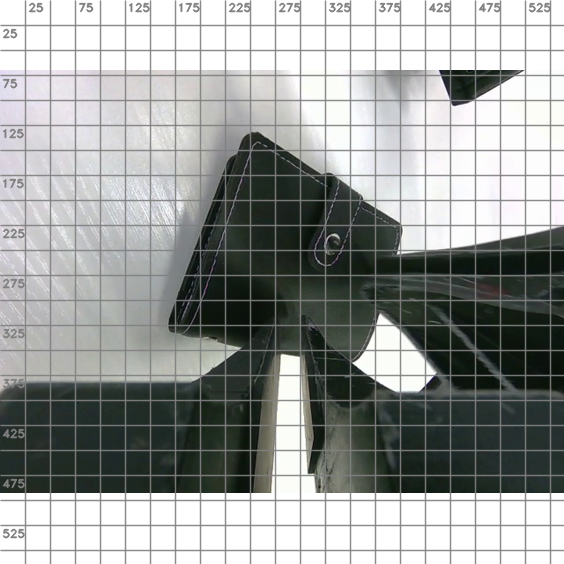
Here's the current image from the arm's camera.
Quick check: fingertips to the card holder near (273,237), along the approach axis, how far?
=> approx. 0.8 inches
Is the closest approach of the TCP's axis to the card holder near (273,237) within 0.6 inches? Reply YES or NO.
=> NO
